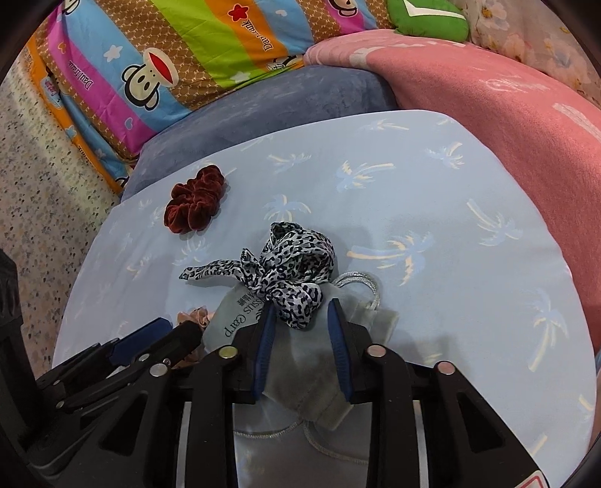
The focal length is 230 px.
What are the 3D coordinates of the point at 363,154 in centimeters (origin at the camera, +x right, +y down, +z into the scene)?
(5.9, -9.5, 20.7)

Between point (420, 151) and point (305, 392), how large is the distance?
0.720ft

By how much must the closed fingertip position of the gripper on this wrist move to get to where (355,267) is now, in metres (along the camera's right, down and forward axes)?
(0.032, -0.027, 0.012)

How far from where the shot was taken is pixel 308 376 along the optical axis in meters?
0.107

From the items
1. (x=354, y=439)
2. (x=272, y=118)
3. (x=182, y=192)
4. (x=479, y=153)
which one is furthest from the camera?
(x=272, y=118)

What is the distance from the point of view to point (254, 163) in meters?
0.252

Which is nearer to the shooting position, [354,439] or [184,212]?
[354,439]

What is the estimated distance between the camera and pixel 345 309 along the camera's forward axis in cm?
12.1

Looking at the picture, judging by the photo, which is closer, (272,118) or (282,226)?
(282,226)

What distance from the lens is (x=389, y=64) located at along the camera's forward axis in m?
0.356

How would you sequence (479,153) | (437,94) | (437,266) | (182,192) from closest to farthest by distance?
(437,266), (479,153), (182,192), (437,94)

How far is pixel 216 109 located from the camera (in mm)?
588

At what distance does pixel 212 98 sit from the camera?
0.633 m

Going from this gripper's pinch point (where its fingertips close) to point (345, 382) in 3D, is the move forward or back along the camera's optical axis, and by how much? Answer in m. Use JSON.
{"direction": "back", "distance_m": 0.056}

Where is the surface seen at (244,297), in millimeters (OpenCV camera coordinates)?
(-33, 26, 131)

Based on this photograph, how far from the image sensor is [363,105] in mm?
462

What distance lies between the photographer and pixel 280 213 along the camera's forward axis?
0.189 metres

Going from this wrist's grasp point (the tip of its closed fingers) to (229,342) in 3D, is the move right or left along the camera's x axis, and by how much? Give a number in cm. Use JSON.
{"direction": "left", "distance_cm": 4.1}

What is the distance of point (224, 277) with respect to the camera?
168 mm

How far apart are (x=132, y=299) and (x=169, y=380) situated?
18.1 cm

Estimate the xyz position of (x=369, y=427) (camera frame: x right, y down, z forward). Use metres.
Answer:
(0.033, 0.086, 0.087)

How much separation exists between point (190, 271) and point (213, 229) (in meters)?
0.053

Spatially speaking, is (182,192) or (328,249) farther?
(182,192)

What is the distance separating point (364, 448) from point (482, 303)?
10.2 centimetres

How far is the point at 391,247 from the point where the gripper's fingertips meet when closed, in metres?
0.070

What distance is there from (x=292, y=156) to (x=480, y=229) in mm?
196

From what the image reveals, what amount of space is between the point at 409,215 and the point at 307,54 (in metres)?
0.844
